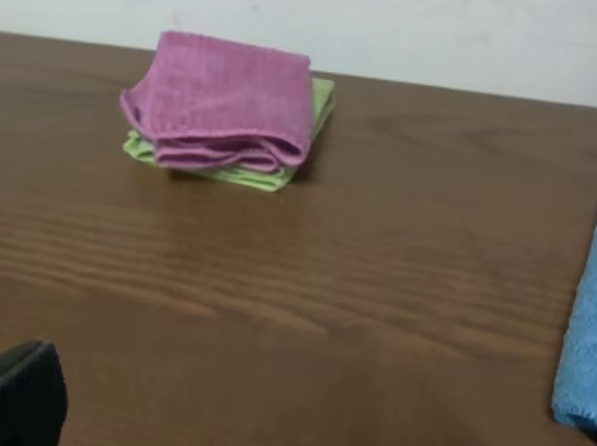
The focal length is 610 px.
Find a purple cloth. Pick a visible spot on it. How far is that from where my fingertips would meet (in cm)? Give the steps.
Where the fingertips would meet: at (330, 376), depth ≈ 9.5 cm
Purple cloth: at (222, 99), depth ≈ 42.8 cm
Ahead = object depth - fingertip depth = 42.8 - 9.5 = 33.3 cm
Right of the fingertips ≈ -8.0 cm
Down from the fingertips ≈ -7.9 cm
Distance = sqrt(ahead^2 + right^2 + down^2) = sqrt(33.3^2 + (-8.0)^2 + (-7.9)^2) = 35.1 cm
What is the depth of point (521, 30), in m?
0.61
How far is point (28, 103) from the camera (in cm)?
53.0
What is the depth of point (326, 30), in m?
0.65
